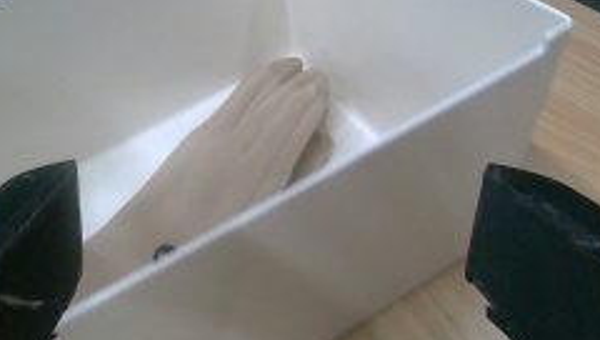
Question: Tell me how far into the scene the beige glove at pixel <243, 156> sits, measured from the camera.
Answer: 331 millimeters.

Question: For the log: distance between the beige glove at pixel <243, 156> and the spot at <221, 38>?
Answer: 104 millimeters.

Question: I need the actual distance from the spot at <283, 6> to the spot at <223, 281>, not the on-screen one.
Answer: 261 millimeters.

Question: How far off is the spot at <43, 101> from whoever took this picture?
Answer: 332 millimeters.

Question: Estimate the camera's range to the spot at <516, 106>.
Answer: 228 millimeters.

